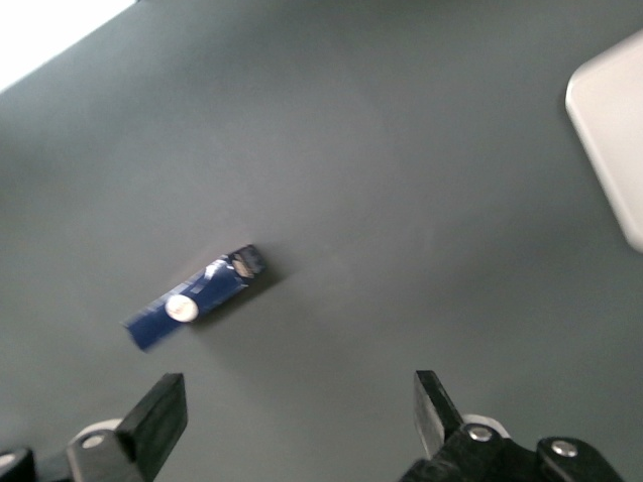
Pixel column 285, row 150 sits 54.3 cm from the camera.
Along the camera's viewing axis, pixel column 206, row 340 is 58.2 cm out.
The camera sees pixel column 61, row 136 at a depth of 55.2 cm.
